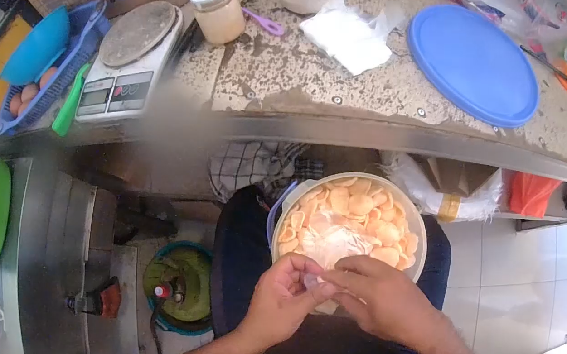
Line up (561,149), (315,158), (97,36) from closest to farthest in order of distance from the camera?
1. (561,149)
2. (97,36)
3. (315,158)

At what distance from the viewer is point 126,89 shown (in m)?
0.332

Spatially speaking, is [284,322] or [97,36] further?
[97,36]

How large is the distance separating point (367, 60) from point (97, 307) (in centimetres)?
75.6

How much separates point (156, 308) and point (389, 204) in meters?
0.804

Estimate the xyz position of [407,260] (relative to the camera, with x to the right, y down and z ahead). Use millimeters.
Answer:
(201, 134, 411)

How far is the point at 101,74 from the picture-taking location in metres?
0.342

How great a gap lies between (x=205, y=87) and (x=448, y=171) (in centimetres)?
51.6

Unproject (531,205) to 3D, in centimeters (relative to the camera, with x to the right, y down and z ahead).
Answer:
(71.6, 5.7, 57.9)

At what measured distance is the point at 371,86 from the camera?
32.4 centimetres

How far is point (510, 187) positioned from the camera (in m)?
0.626

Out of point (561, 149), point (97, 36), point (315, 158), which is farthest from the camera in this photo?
point (315, 158)

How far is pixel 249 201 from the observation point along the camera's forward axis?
65.7cm

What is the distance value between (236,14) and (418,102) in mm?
258

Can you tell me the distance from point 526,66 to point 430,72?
0.215 m

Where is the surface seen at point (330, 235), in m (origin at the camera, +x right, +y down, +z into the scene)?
(0.070, 0.088, 0.414)

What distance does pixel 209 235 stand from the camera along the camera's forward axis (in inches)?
29.03

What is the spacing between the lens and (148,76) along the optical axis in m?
0.330

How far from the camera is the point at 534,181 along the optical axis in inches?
22.07

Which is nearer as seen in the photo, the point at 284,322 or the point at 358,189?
the point at 284,322

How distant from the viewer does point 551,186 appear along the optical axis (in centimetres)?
53.5

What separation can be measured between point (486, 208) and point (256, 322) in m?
0.576
